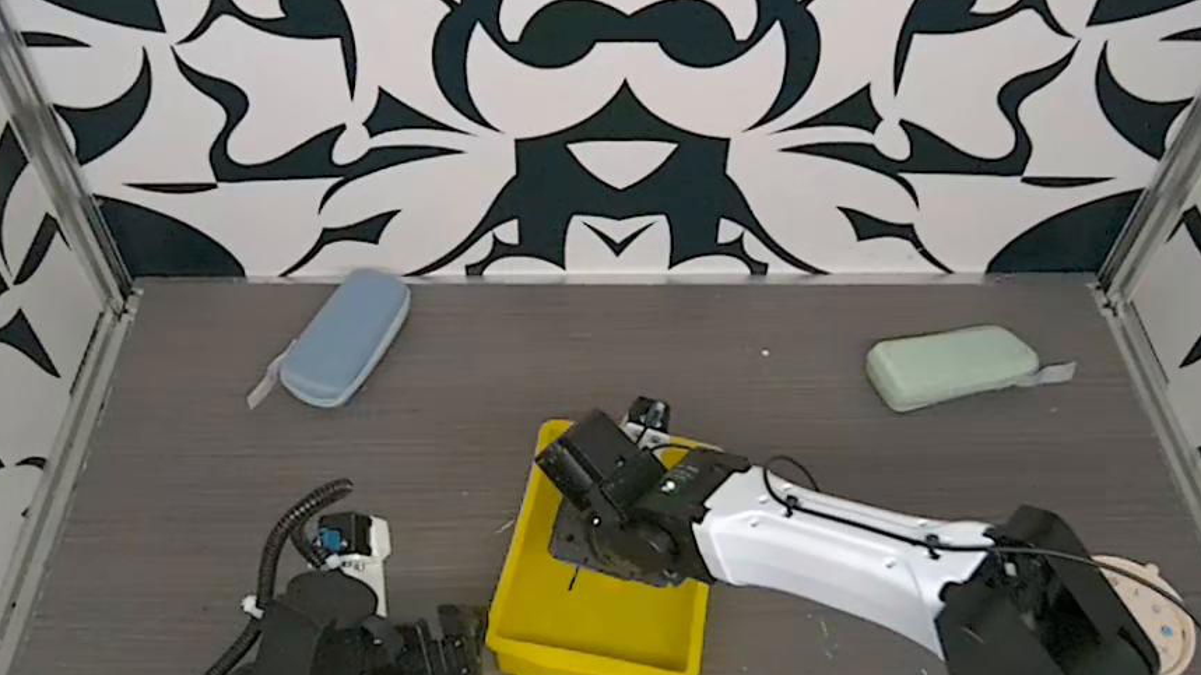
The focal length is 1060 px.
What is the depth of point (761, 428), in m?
1.154
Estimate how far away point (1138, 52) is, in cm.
105.6
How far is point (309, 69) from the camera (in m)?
1.065
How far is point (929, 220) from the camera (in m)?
1.215
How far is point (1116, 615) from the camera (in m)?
0.548
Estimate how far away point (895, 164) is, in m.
1.171
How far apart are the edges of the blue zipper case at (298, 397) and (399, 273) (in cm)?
18.7
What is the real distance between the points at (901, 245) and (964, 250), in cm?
7.6
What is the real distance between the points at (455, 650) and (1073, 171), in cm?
87.3
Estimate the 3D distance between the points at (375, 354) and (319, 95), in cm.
27.4
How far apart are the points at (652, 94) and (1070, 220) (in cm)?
51.4
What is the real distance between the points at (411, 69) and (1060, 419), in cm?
77.0
